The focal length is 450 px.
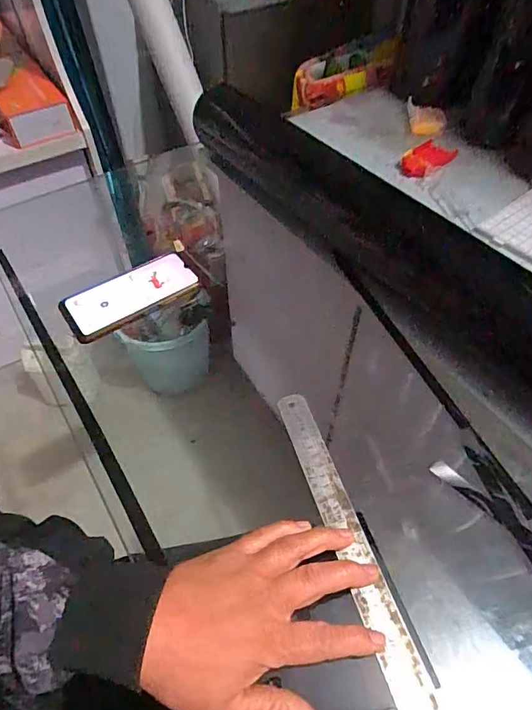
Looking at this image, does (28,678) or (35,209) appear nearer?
(28,678)

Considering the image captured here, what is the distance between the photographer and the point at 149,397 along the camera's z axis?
4.467ft

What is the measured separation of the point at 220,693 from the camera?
282mm

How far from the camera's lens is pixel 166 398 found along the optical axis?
1.349 m

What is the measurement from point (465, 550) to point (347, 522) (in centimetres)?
9.8

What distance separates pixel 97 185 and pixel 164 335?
41.4 cm

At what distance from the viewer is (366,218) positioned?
573 mm

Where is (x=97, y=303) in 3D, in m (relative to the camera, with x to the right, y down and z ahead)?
(-0.202, -0.061, 0.541)

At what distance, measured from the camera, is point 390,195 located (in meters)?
0.558

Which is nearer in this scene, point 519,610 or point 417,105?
point 519,610

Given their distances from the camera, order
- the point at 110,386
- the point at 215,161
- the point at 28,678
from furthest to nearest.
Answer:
the point at 110,386 > the point at 215,161 > the point at 28,678

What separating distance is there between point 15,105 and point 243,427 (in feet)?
3.146

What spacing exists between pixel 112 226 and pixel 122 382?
450 millimetres

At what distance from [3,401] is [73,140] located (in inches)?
30.79

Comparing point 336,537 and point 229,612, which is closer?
point 229,612

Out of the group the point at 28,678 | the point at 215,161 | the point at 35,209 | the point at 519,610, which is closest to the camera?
the point at 28,678

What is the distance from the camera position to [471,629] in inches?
13.52

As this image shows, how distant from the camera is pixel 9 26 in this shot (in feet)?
4.048

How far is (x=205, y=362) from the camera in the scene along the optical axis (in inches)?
50.45

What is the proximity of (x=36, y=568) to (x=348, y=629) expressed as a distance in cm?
21.9

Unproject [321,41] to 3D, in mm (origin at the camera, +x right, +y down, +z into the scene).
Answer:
(117, -672, 1002)

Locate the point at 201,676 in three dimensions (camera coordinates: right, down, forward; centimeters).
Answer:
(-4.1, 20.4, 28.1)

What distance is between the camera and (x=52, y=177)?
107.6 cm
